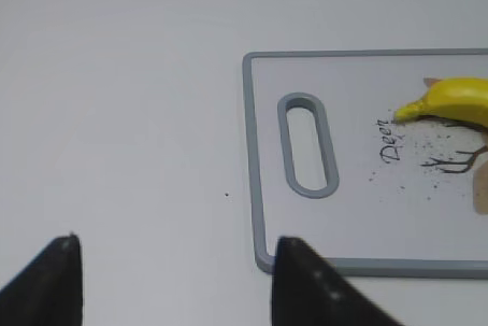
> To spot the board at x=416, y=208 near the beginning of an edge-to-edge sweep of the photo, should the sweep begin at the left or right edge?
Right.
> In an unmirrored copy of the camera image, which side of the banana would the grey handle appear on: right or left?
Left.
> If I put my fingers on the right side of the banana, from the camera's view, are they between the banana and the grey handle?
No.
